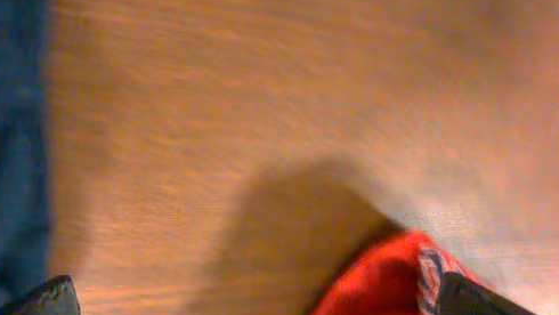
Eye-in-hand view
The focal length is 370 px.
- How far into the scene is the spot at pixel column 454, row 178, counting from the camera?
(a) 27.0 centimeters
(b) 15.1 centimeters
- a
- What's the additional depth of the spot at pixel column 543, row 35 compared with the spot at pixel column 22, row 306?
(a) 83.1 centimeters
(b) 40.6 centimeters
(c) 19.9 centimeters
(d) 170.0 centimeters
- c
- Please estimate how far the spot at pixel column 454, row 178 lies from the spot at pixel column 127, row 18.
(a) 23.5 centimeters
(b) 49.8 centimeters
(c) 11.1 centimeters
(d) 105.6 centimeters
- a
- Between the spot at pixel column 31, row 146 and the spot at pixel column 257, row 257, how much farther out is the latter?
(a) 7.0 centimeters
(b) 14.2 centimeters
(c) 3.4 centimeters
(d) 28.8 centimeters
- a
- If I'm looking through this camera, how far away is the spot at pixel column 127, row 18?
(a) 35.8 centimeters
(b) 18.5 centimeters
(c) 69.4 centimeters
- b
- Estimate, in the real 3D scene, the distance from the spot at pixel column 22, row 306 to the spot at pixel column 257, row 257.
(a) 17.0 centimeters
(b) 9.9 centimeters
- a
